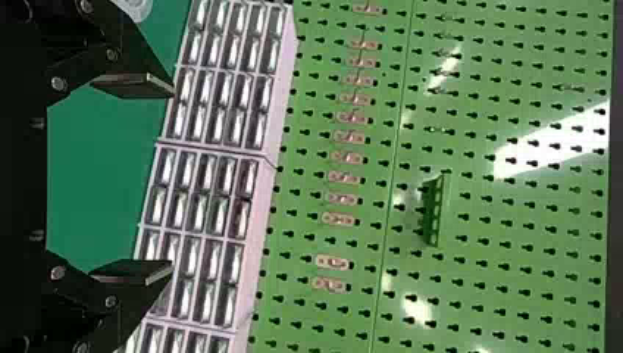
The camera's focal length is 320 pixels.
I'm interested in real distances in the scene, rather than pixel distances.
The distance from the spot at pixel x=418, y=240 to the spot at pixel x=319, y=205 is 0.243 m.
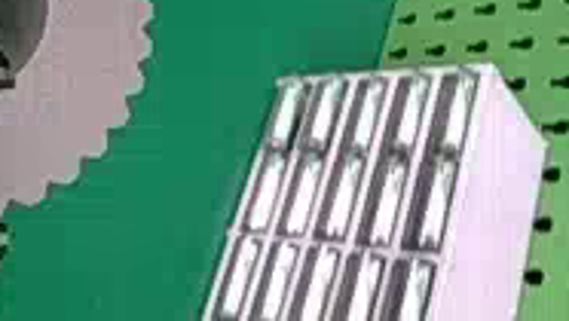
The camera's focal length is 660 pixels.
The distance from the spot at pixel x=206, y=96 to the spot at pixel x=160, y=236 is 0.133 m.
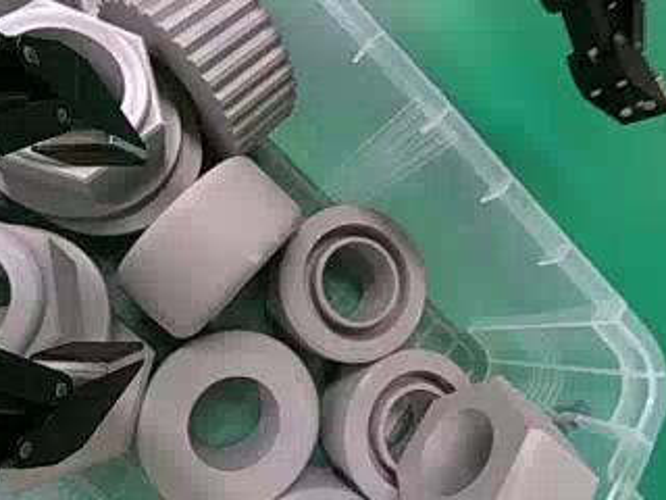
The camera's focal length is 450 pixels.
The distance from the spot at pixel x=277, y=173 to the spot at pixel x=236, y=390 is 0.155 m.
